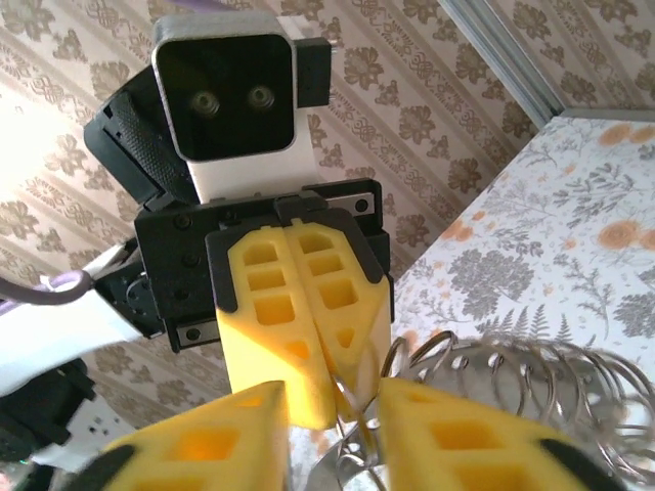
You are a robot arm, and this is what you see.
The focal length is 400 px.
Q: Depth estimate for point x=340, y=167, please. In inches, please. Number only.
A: 27.9
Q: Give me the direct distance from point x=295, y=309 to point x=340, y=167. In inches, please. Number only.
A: 24.3
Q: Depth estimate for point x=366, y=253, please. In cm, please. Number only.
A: 13.1
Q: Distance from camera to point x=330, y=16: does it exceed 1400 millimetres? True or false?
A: false
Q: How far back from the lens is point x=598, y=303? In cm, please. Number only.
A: 40.8
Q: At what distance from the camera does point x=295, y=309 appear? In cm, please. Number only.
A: 11.1
